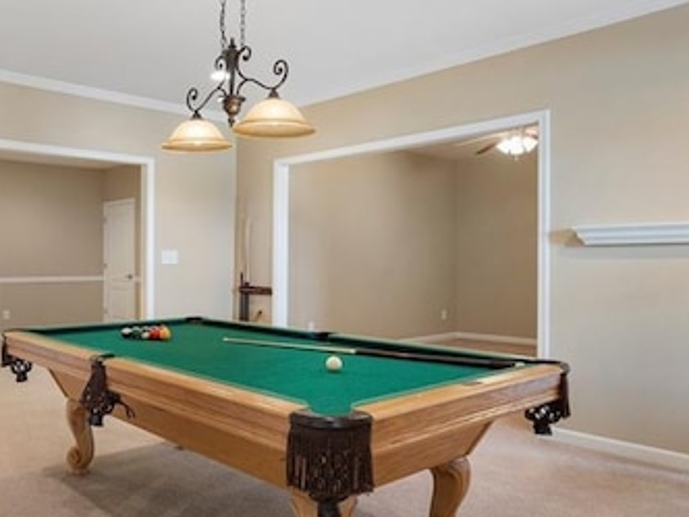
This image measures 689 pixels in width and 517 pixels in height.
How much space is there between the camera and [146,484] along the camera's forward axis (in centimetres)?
282

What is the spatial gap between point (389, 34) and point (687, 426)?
9.23 feet

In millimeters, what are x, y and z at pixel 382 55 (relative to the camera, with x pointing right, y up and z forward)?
(232, 1418, 4368)

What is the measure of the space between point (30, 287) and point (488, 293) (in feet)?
20.6

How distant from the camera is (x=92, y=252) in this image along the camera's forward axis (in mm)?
8491

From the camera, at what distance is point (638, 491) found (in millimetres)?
3175

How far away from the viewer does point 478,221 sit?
28.2ft

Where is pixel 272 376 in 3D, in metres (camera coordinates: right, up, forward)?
(-0.25, -0.39, 1.98)

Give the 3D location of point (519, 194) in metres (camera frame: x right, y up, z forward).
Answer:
(2.17, 0.81, 8.28)

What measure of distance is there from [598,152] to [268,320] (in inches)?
122

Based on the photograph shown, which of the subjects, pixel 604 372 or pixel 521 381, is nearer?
pixel 521 381

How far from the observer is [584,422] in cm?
386

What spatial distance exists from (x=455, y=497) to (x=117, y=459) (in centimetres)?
191

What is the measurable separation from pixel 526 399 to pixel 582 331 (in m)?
1.99

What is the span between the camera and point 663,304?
11.9 feet

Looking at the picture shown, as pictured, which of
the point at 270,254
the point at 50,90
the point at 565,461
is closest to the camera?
the point at 565,461

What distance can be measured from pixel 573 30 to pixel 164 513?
353 cm

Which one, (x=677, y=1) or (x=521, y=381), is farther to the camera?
(x=677, y=1)

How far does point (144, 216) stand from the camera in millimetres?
5277

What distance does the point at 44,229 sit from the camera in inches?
314

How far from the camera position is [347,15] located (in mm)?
3632

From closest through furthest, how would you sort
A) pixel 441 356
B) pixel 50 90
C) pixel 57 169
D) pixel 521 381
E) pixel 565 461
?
pixel 521 381, pixel 441 356, pixel 565 461, pixel 50 90, pixel 57 169

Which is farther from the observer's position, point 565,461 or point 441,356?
point 565,461
